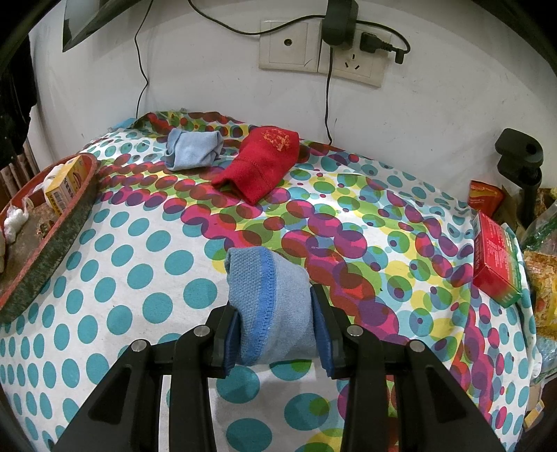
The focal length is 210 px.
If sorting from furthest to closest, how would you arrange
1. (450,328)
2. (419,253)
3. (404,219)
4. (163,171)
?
(163,171) > (404,219) > (419,253) > (450,328)

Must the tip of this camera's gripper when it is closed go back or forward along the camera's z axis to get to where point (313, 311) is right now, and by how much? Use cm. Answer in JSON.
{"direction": "back", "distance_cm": 2.8}

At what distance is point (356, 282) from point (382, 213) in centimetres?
9.8

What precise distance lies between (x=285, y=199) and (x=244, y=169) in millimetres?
52

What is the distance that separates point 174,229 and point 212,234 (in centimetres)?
3.8

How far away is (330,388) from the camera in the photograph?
100 millimetres

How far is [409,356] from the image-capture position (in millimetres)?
59

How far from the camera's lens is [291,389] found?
0.327 ft

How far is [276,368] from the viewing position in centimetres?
10.9

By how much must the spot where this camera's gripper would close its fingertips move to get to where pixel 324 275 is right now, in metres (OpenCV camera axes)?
(0.034, -0.007, 0.026)

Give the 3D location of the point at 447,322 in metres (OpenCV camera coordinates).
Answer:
(0.135, 0.069, 0.119)

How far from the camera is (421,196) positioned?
242 mm

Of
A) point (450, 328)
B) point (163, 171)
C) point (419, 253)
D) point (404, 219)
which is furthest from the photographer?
point (163, 171)

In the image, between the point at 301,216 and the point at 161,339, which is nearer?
the point at 161,339

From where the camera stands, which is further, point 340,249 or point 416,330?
point 340,249

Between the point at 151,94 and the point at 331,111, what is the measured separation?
0.360 m

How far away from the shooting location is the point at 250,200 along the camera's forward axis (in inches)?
7.99

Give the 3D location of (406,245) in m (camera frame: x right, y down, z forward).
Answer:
(0.122, 0.010, 0.177)

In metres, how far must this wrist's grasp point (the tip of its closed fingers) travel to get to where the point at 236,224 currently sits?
0.083

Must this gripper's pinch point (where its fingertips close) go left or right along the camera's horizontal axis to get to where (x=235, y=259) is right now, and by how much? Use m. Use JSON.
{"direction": "left", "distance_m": 0.022}

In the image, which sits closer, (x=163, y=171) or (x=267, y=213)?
(x=267, y=213)

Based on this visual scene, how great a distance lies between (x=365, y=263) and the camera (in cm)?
16.4

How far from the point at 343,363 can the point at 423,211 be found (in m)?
0.229

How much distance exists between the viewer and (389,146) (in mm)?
257

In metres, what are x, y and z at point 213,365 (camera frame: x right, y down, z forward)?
(-0.023, 0.046, 0.063)

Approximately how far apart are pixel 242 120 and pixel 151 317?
12.27 inches

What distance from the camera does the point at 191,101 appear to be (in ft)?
1.010
